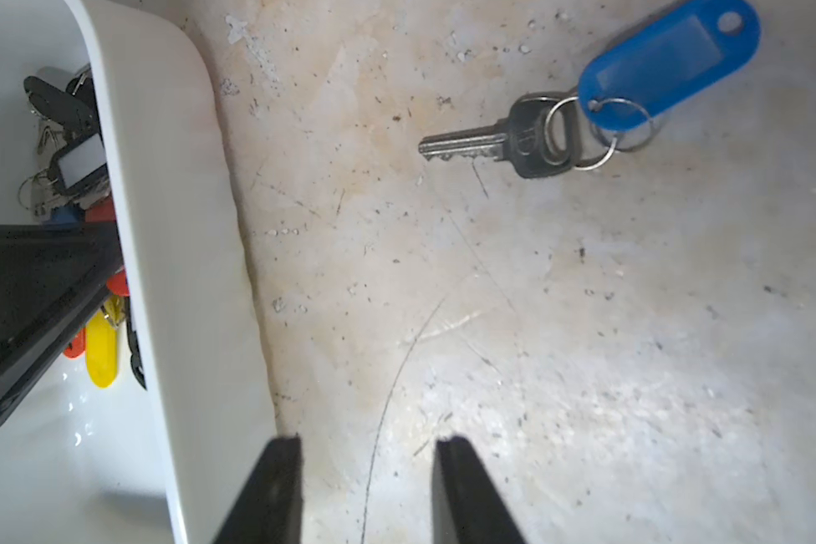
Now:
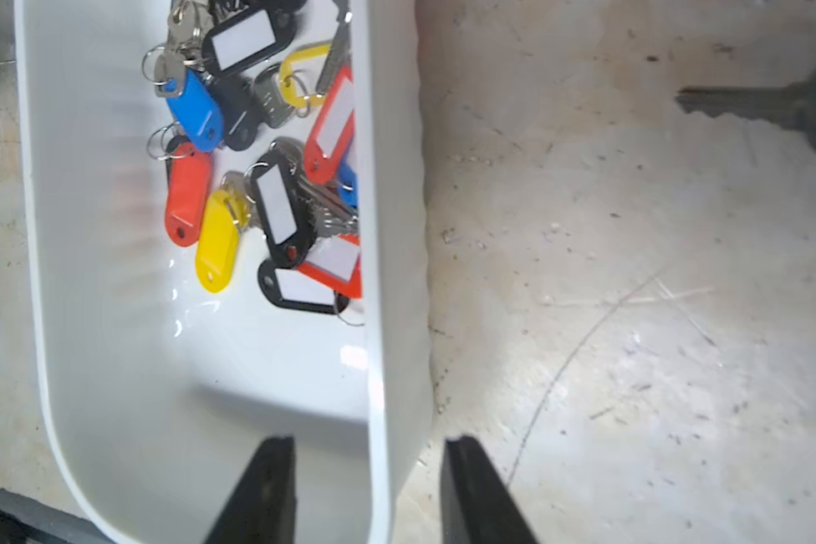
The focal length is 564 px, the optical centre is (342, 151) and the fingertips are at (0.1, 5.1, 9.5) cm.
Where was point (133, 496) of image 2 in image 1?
out of view
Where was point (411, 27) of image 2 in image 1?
[211, 123]
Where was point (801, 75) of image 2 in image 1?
[503, 112]
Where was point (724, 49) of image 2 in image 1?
[445, 101]
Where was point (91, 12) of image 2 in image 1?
out of view
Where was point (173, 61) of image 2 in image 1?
[44, 187]
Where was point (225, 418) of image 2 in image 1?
[126, 518]
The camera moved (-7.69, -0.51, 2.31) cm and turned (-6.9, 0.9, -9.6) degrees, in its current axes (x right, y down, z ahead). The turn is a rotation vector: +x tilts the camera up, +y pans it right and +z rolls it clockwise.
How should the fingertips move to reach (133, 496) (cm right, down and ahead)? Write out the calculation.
In image 1: out of view, so can't triangulate
Depth by eye ≈ 22.3 cm
Right of the camera ≈ -8.3 cm
Down from the camera ≈ 12.8 cm
From the fingertips = (right, down, depth) - fingertips = (-8.3, 12.8, 22.3) - (0.1, 5.1, 9.5) = (-8.4, 7.7, 12.8) cm
Would closing now pinch that exact spot? no
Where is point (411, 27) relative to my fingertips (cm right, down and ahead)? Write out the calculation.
In image 1: (211, 123)
Lens distortion: small
With the camera's turn undone = (211, 123) rotated by (6.9, -0.9, 9.6) degrees = (212, 31)
Disparity in x = 212 - 411 = -199 px
Pixels from centre = 212 - 342 = -130 px
Depth = (focal length * move right - pixels from centre * move ahead) / disparity = (564 * (-7.69) - (-130) * 2.31) / (-199) = (-4337.16 - (-300.3)) / (-199) = -4036.86 / (-199) = 20.3 cm
Right of the camera ≈ 2.5 cm
Down from the camera ≈ -4.2 cm
From the fingertips = (right, down, depth) - fingertips = (2.5, -4.2, 20.3) - (0.1, 5.1, 9.5) = (2.4, -9.3, 10.8) cm
Would closing now pinch that exact spot? no
